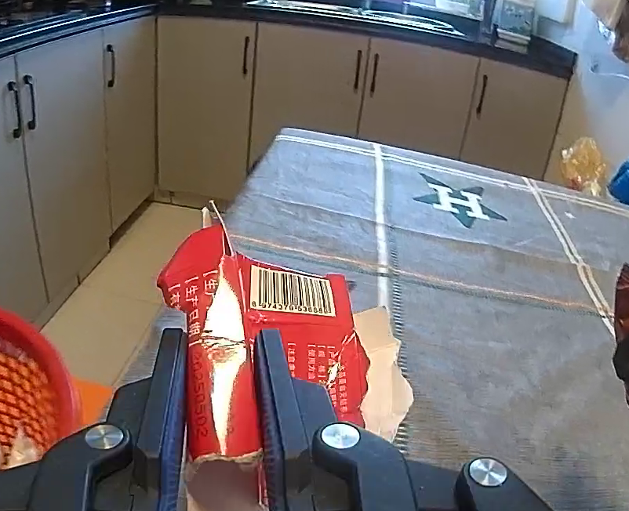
Distance of the bench at pixel x=500, y=324 from the lens, in metres? No need to be exact. Leave out the unit. 0.34
Which would the camera see as farther away: pixel x=224, y=149 or pixel x=119, y=475? pixel x=224, y=149
Compute the depth of pixel x=267, y=25 in camera coordinates. (Unit: metres) No need to be exact. Leave out the unit. 1.42
Identify whichever of pixel x=558, y=414 and pixel x=296, y=285 lies farther from the camera. pixel x=558, y=414
which is nearer, pixel x=12, y=214 or pixel x=421, y=56 pixel x=12, y=214
